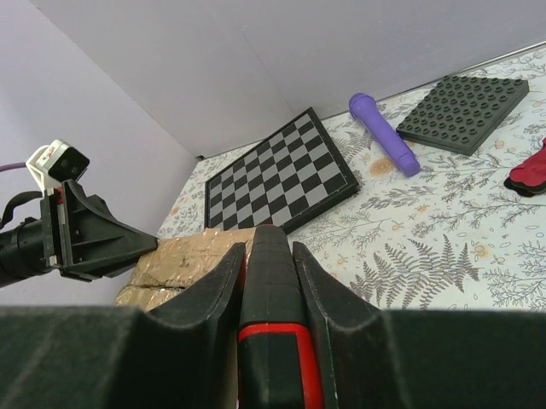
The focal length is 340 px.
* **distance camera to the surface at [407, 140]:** 53.4 cm
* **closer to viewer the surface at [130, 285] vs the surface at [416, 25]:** The surface at [130, 285]
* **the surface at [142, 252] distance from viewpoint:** 34.3 cm
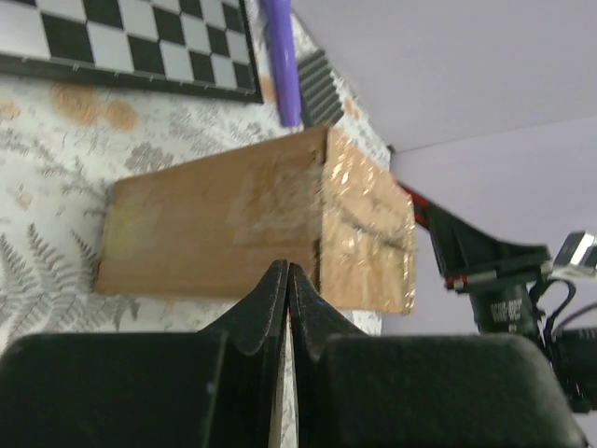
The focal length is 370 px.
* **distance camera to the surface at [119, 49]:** 32.0 cm
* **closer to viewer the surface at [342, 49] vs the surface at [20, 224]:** The surface at [20, 224]
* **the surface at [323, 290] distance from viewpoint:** 18.7 cm
